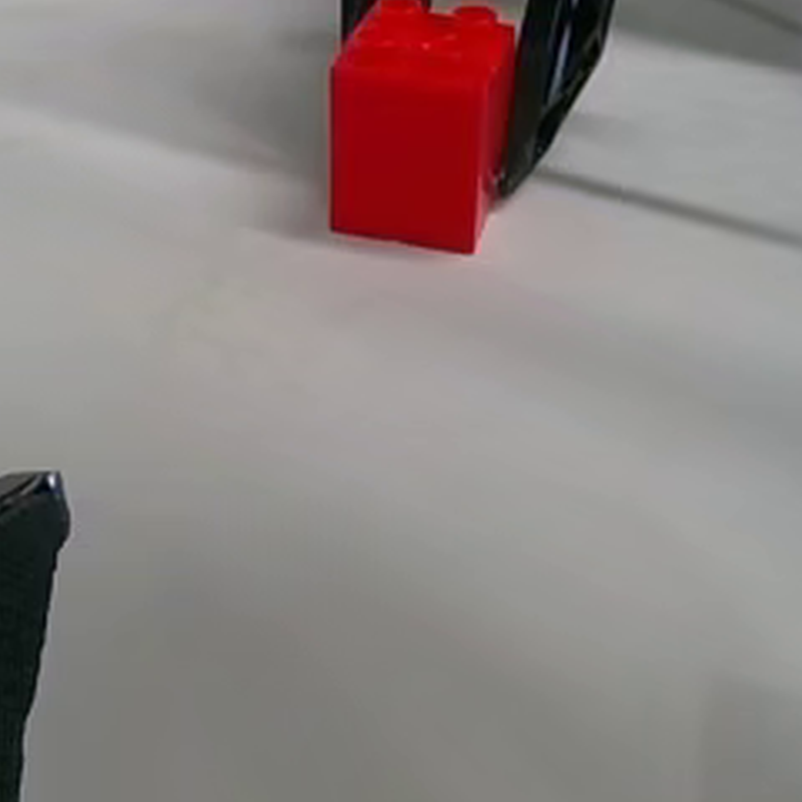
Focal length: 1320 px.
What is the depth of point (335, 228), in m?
0.28
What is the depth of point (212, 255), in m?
0.27
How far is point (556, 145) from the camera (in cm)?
31.7
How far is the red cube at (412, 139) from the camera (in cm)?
26.7
